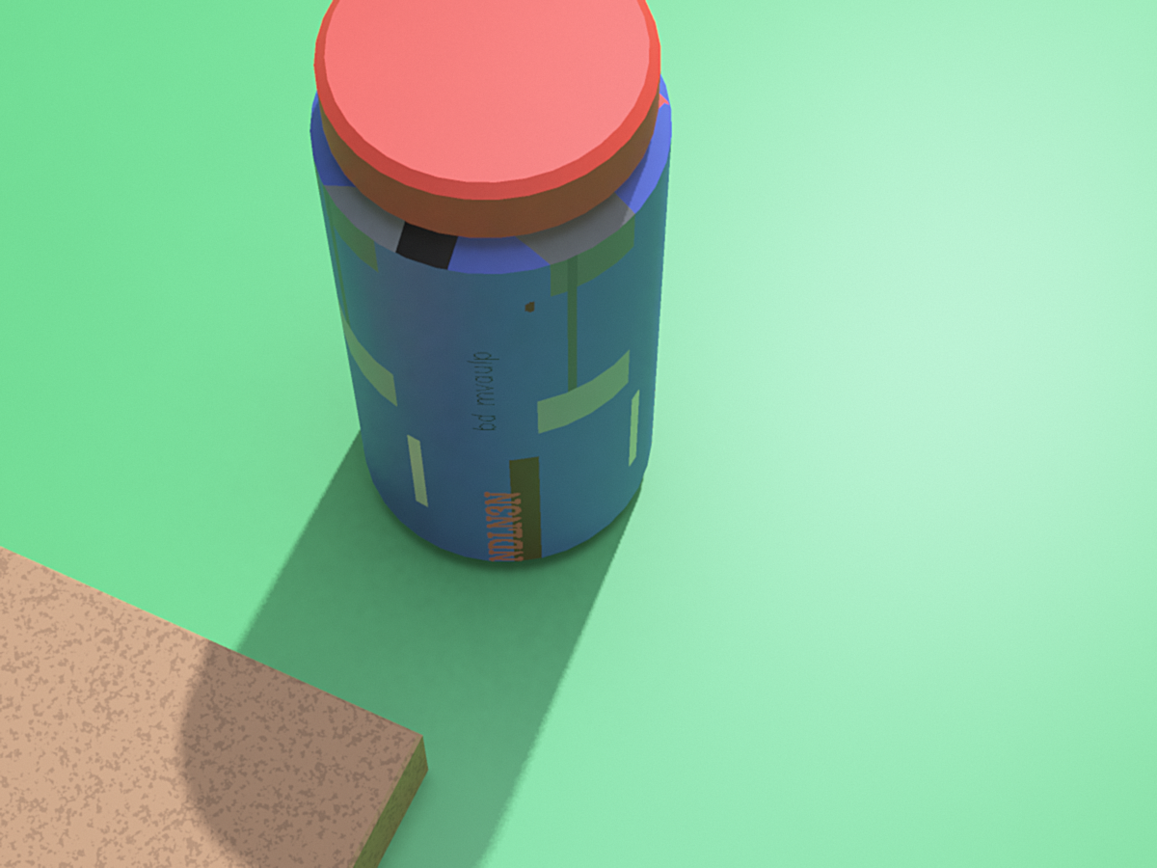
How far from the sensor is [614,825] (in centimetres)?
45.0

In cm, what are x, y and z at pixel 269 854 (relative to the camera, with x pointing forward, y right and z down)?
(42.6, -5.8, 7.9)

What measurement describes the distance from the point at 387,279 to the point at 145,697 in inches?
4.30

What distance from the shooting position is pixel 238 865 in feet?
1.393

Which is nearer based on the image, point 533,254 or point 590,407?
point 533,254

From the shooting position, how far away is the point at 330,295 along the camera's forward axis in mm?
509

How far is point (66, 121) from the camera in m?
0.532

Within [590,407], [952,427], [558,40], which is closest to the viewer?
[558,40]

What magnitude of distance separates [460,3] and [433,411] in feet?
0.266

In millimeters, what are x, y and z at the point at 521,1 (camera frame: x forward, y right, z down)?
(375, -10, -72)

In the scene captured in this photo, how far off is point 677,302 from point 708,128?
49mm

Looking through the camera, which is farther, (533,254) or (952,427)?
(952,427)

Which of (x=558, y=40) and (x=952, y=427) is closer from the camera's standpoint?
(x=558, y=40)

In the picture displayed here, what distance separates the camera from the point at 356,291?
0.400 m

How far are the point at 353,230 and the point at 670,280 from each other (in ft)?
0.474

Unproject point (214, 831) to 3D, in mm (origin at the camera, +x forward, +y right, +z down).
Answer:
(428, -69, 75)

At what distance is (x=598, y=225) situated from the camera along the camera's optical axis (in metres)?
0.375

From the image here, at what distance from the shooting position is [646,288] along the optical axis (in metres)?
0.408

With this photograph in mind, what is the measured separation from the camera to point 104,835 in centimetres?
42.7

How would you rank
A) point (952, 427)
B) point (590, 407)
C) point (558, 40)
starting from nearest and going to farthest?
point (558, 40), point (590, 407), point (952, 427)

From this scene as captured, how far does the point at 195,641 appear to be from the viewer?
17.57 inches

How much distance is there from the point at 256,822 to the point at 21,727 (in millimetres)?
51

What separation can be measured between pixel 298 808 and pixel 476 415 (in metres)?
0.084
